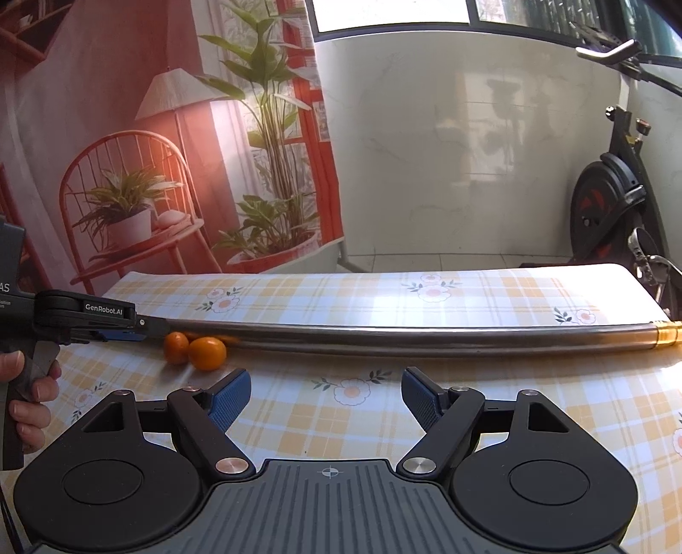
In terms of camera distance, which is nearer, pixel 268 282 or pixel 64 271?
pixel 268 282

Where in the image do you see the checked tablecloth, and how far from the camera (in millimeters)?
(298,425), 245 millimeters

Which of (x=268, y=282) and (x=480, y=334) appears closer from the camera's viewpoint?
(x=480, y=334)

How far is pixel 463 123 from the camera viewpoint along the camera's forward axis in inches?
40.78

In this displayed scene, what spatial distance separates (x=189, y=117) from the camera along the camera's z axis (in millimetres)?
747

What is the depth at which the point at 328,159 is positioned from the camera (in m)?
1.04

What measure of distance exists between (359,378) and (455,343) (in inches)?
3.61

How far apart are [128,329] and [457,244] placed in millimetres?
1377

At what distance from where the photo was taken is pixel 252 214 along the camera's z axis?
99.3cm

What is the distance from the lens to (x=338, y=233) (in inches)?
47.16

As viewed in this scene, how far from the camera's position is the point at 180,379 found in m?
0.31

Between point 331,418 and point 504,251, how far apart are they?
137.3 cm

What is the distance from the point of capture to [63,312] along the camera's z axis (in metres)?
0.17

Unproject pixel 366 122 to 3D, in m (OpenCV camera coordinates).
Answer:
(0.159, -0.695, 1.116)

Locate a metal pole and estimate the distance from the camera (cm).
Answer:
(426, 334), 27.0 cm

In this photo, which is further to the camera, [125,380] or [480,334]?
[125,380]

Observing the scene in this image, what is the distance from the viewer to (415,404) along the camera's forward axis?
113mm

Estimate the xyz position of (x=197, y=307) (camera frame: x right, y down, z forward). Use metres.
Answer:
(-0.180, 0.013, 0.420)

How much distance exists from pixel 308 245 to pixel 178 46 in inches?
32.42
